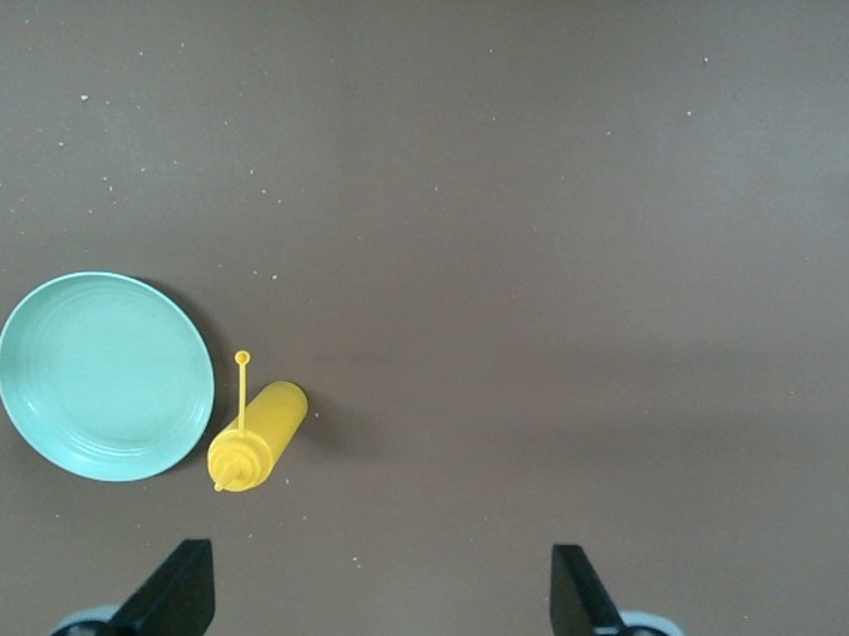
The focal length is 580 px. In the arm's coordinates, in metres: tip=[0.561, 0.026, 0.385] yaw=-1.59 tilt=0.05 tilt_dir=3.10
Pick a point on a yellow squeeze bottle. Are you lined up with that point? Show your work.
Yellow squeeze bottle: at (245, 455)
Where the gripper would land: (410, 342)
Offset right in the image ≈ -0.114 m
Offset up in the image ≈ -0.054 m
Image right, in the arm's axes = (cos(yaw), sin(yaw)) = (cos(-1.59), sin(-1.59)) = (-0.019, -1.000)
Image up, in the arm's axes = (-sin(yaw), cos(yaw)) = (1.000, -0.019)
Move = offset right × image right + offset up × image up = -0.114 × (-0.019, -1.000) + (-0.054) × (1.000, -0.019) = (-0.052, 0.115) m
Target = tip + move = (0.561, 0.026) + (-0.052, 0.115) = (0.509, 0.141) m
Length of the move = √((-0.052)² + 0.115²) = 0.126 m
Lined up (within 0.02 m)? 0.126 ≥ 0.02, so no
